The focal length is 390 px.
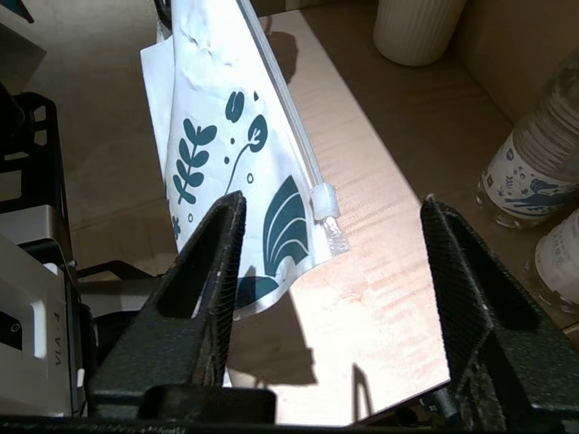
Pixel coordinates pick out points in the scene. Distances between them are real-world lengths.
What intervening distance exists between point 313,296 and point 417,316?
3.40 inches

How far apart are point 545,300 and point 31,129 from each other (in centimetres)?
70.8

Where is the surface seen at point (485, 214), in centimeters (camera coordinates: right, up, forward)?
(18.7, 0.2, 36.2)

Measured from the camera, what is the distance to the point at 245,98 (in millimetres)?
170

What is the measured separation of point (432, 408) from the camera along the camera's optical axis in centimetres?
31.3

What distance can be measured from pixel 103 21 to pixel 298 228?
240.5 centimetres

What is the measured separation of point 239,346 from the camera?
0.31 meters

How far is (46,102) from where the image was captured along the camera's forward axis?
2.143ft

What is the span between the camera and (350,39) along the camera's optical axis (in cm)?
49.4

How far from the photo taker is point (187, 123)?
197 millimetres

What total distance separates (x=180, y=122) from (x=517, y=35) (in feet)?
1.18

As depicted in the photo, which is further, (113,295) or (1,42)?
(1,42)

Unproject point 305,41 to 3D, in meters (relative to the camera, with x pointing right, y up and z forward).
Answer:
(0.020, 0.225, 0.494)

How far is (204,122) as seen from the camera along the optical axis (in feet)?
0.62

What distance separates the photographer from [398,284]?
0.33 metres

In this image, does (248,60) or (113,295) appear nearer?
(248,60)

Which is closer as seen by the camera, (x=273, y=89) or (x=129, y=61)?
(x=273, y=89)

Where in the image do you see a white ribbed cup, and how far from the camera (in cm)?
(415, 30), 42.4 cm
